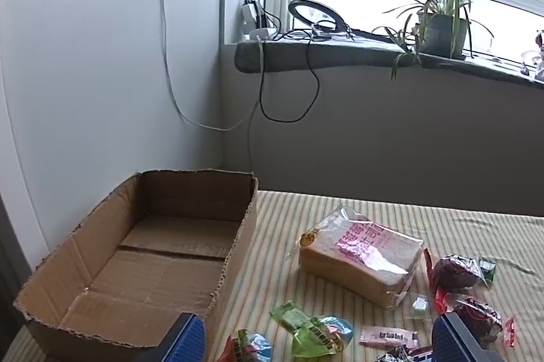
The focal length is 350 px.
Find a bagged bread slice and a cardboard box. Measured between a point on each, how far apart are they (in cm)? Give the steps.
Bagged bread slice: pixel (374, 259), depth ~ 32.5 cm
Cardboard box: pixel (160, 249), depth ~ 36.4 cm
Gap in the image plane ~ 23.1 cm
Depth gap = 36.4 - 32.5 = 3.9 cm
Distance = sqrt(gap in the image plane**2 + depth gap**2) = sqrt(23.1**2 + 3.9**2) = 23.4 cm
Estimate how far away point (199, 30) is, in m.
0.616
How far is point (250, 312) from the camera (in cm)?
30.6
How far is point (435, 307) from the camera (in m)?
0.323
